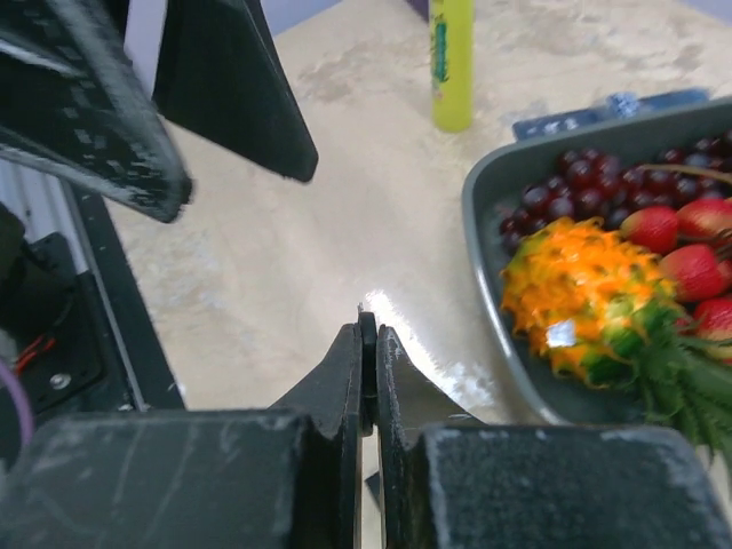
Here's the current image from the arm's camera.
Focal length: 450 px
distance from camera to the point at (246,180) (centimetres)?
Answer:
~50.0 centimetres.
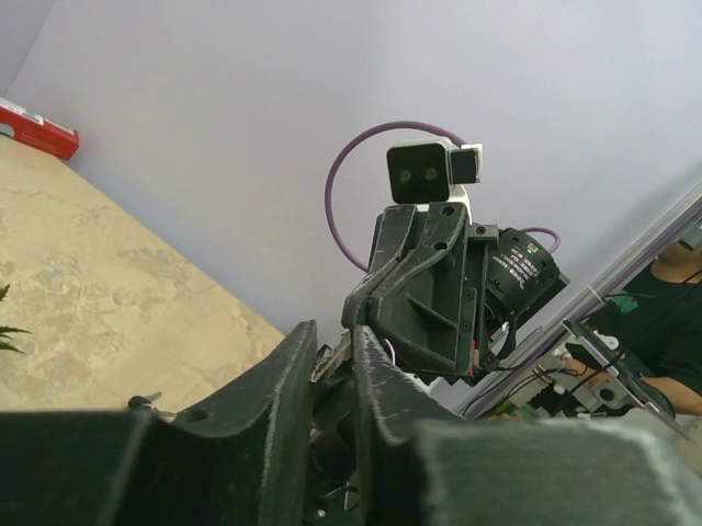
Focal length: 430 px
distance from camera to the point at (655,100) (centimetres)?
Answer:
~68.0 centimetres.
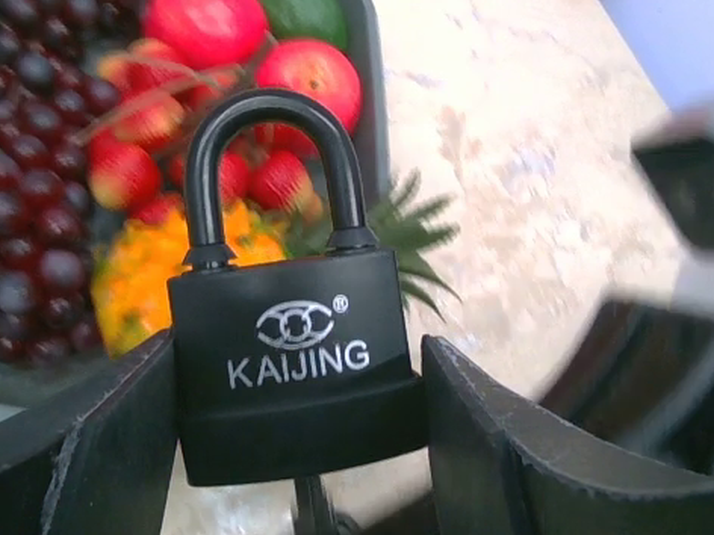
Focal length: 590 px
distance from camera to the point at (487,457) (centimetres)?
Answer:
~9.1 centimetres.
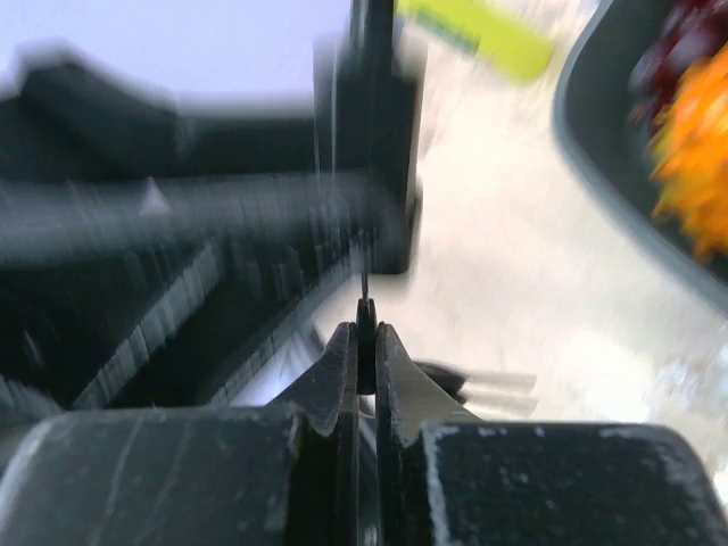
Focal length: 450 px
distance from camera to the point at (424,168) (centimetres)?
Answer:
~50.6 centimetres.
